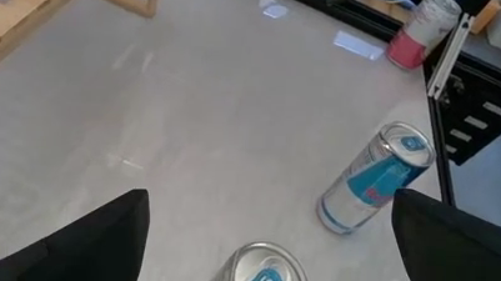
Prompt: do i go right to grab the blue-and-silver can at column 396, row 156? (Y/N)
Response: Y.

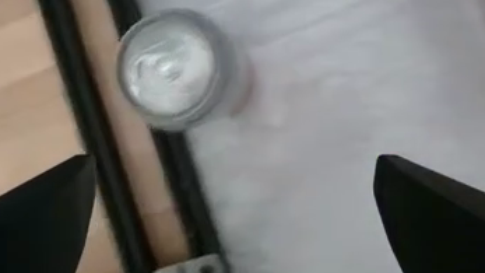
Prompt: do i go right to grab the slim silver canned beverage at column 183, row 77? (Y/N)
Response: N.

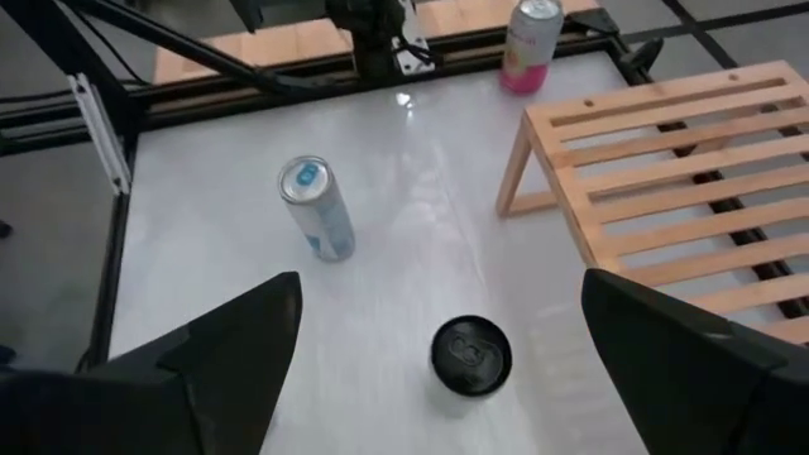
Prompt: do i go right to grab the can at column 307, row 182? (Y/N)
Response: N.

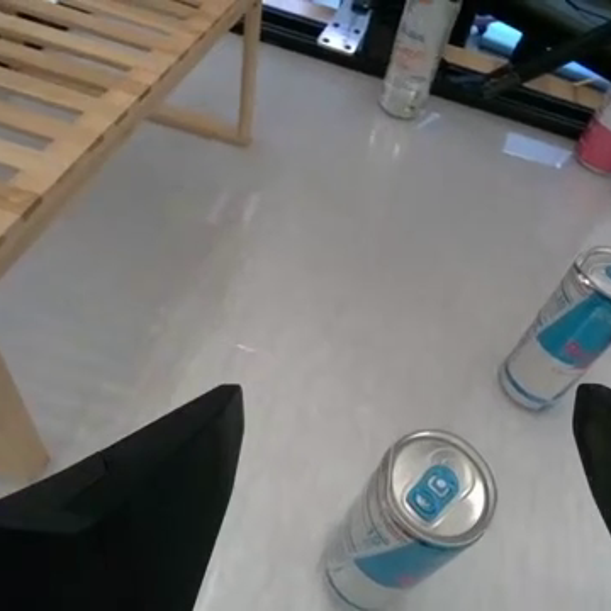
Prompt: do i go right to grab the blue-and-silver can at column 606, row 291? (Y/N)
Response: Y.

